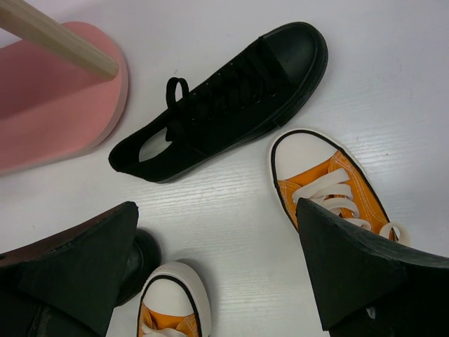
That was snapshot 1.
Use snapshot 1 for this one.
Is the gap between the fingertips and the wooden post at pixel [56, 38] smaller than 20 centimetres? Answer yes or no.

No.

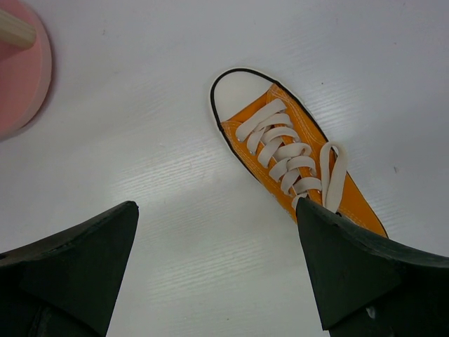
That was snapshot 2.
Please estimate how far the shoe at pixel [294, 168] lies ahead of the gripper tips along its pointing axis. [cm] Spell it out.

Seven centimetres.

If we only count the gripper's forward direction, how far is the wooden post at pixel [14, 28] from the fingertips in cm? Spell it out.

Twenty-three centimetres.

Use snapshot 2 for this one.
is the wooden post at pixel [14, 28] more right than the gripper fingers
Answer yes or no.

No.

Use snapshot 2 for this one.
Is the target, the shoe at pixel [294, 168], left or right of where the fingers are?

Right.

